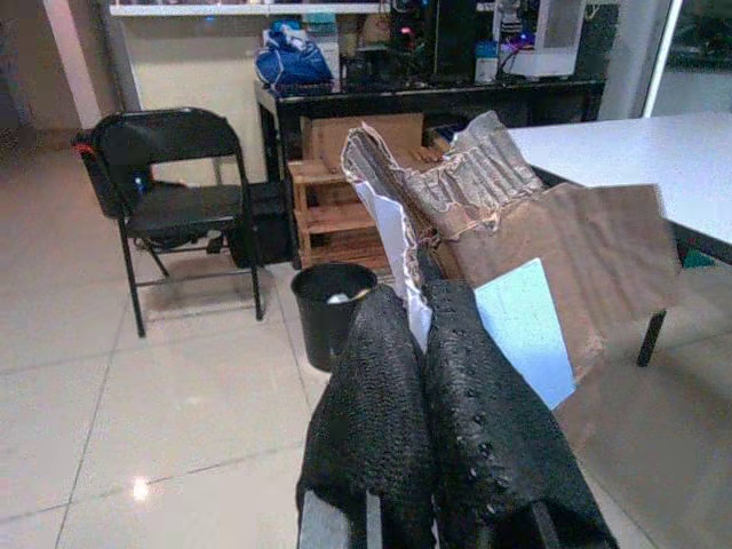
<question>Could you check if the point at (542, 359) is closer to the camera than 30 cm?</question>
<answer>yes</answer>
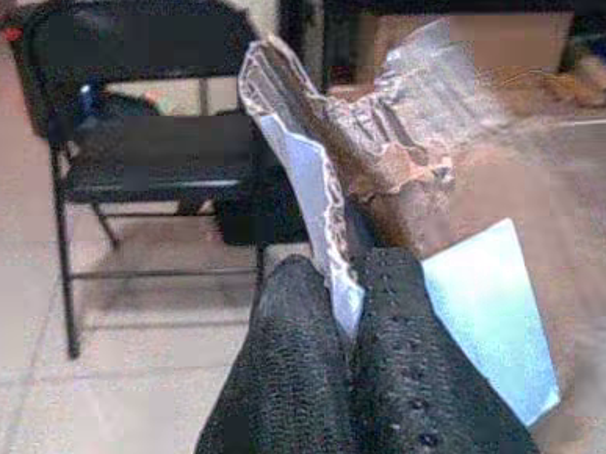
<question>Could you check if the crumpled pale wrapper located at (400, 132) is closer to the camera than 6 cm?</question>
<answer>no</answer>
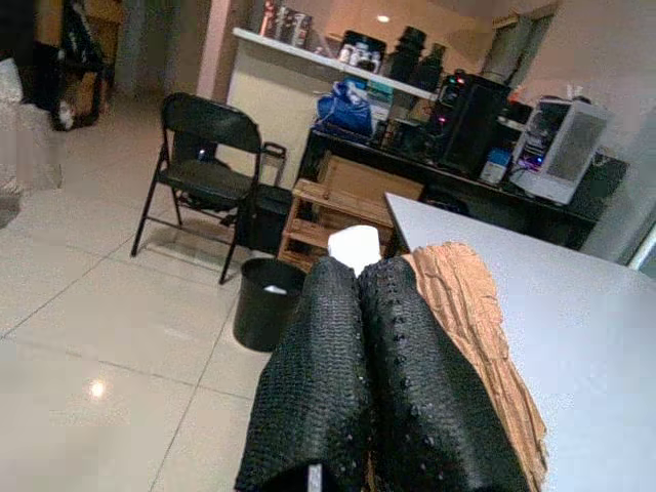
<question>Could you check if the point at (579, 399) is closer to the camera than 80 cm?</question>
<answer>yes</answer>
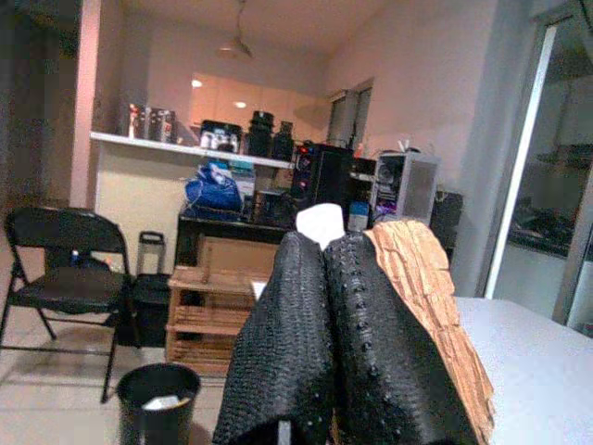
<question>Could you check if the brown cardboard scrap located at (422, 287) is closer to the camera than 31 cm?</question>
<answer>yes</answer>
